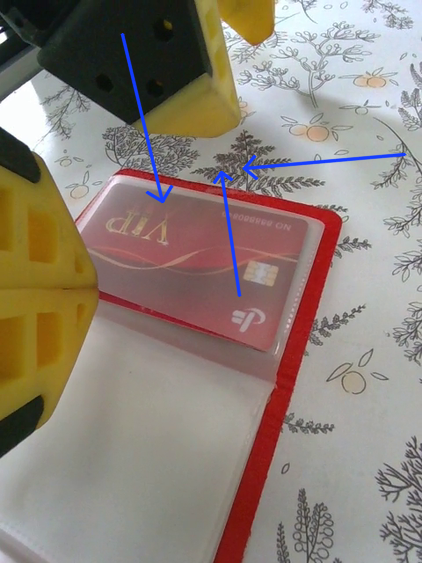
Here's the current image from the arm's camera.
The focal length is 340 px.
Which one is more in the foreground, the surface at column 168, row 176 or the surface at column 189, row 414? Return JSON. {"estimate": "surface at column 189, row 414"}
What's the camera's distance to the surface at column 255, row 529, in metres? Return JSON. {"estimate_m": 0.090}
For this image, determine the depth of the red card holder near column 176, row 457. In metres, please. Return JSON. {"estimate_m": 0.096}
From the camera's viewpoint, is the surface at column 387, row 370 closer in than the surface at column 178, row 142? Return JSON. {"estimate": true}
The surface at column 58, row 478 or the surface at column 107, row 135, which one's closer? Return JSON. {"estimate": "surface at column 58, row 478"}
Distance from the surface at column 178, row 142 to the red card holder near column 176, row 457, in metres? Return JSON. {"estimate_m": 0.148}
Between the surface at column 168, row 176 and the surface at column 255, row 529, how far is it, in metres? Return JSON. {"estimate_m": 0.143}
